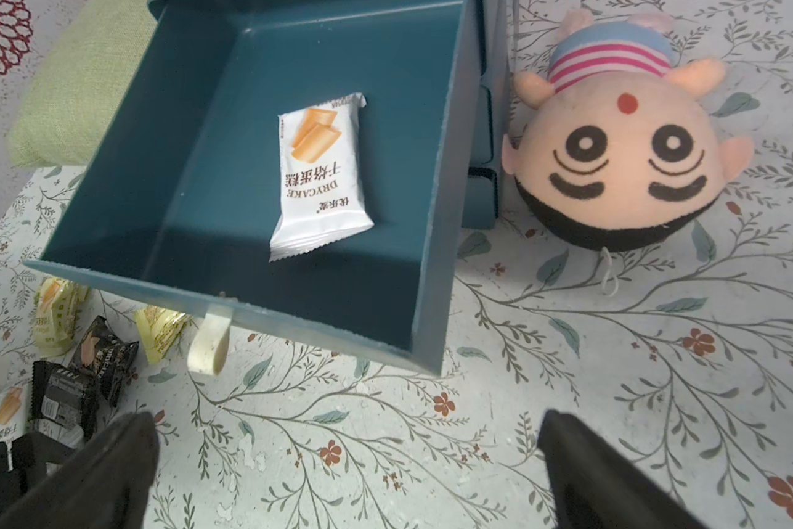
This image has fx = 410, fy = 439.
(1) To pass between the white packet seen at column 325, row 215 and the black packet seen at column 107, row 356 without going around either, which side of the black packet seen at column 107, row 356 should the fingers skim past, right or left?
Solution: right
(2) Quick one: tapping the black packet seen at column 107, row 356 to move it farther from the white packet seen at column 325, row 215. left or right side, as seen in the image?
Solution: right
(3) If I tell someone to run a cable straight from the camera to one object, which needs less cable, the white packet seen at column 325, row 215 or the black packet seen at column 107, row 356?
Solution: the white packet
